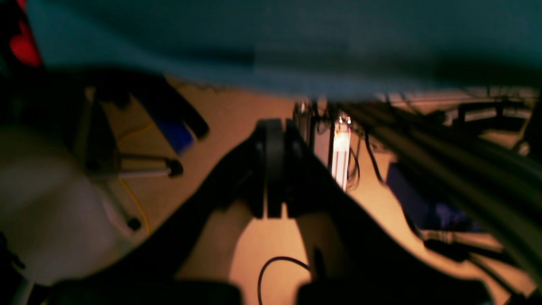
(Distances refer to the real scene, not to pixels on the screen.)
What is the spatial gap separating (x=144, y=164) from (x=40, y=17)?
0.992m

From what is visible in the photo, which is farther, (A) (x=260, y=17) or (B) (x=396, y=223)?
(B) (x=396, y=223)

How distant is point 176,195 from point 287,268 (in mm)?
664

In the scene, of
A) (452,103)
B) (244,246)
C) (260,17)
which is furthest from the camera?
(244,246)

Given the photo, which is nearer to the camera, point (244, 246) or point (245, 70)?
point (245, 70)

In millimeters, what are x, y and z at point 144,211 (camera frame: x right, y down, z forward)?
(-638, 275, 1114)

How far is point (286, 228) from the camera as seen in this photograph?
1092 millimetres

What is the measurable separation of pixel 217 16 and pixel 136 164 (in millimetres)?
1069

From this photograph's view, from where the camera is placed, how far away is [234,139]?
946 mm

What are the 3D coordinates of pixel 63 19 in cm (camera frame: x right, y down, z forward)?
(-13.0, -8.3, 13.8)

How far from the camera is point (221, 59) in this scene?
0.480ft

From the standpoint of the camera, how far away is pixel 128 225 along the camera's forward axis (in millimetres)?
1081

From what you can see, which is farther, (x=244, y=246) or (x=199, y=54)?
(x=244, y=246)

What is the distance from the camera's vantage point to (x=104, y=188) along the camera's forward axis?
1.084 m

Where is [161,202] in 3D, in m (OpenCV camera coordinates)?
(-0.539, 0.225, 1.085)

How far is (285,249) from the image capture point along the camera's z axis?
44.74 inches

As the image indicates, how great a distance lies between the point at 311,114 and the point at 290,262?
761mm

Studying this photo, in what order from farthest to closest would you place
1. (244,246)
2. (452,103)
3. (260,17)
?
(244,246)
(452,103)
(260,17)

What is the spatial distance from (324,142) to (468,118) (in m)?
0.529

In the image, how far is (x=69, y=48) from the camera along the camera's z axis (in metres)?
0.140

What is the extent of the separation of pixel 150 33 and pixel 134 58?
0.060ft

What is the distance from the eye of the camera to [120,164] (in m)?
1.027

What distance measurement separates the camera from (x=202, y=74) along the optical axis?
14.7 centimetres
